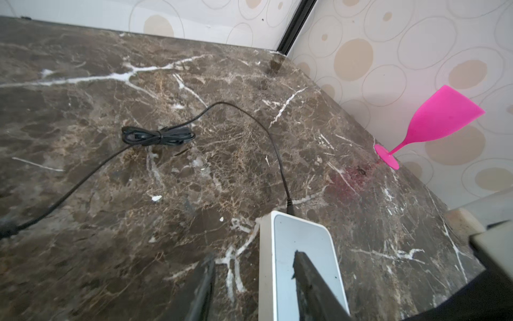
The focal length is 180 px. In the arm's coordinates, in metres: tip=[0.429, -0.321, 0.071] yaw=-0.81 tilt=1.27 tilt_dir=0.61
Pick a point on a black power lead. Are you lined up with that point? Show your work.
Black power lead: at (175, 135)
Going straight down, the gripper lands at: (218, 288)
Error right in the picture ≈ -0.064 m
Error up in the picture ≈ 0.112 m
Picture right, in the arm's axes = (cos(yaw), sin(yaw)) = (cos(-0.81), sin(-0.81)) = (0.689, -0.724)
Picture up, in the arm's axes = (-sin(yaw), cos(yaw)) = (0.724, 0.689)
Move = error right * picture right + error up * picture up = -0.064 * (0.689, -0.724) + 0.112 * (0.724, 0.689) = (0.037, 0.124) m
New position = tip + move = (0.429, -0.321) + (0.037, 0.124) = (0.466, -0.197) m
Distance to move = sqrt(0.037^2 + 0.124^2) = 0.129 m
Lined up (within 0.02 m)? 0.129 >= 0.02, so no
